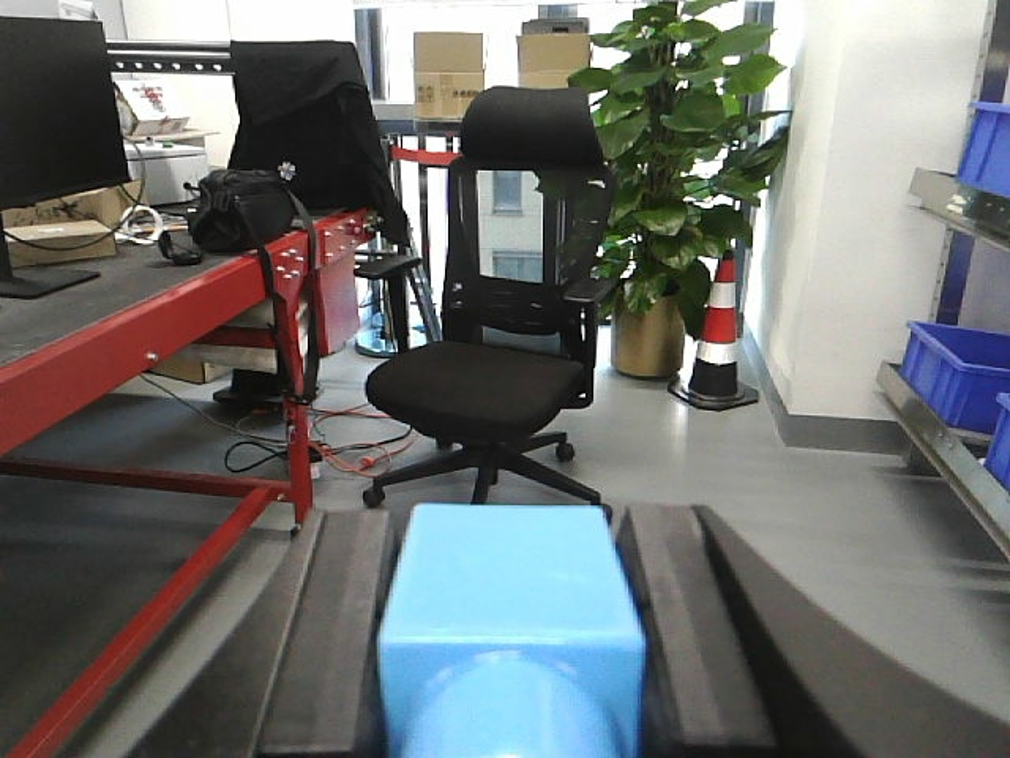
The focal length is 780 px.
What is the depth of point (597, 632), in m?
0.082
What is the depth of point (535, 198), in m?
2.069
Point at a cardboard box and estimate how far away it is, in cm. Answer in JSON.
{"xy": [548, 56], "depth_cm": 263.1}
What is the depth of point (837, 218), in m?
2.110
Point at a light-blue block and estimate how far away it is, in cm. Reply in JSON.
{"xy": [513, 640], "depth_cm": 8.1}
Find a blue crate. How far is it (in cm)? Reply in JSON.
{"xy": [983, 169], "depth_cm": 158.3}
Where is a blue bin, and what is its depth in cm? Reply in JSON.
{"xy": [998, 458], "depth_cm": 155.2}
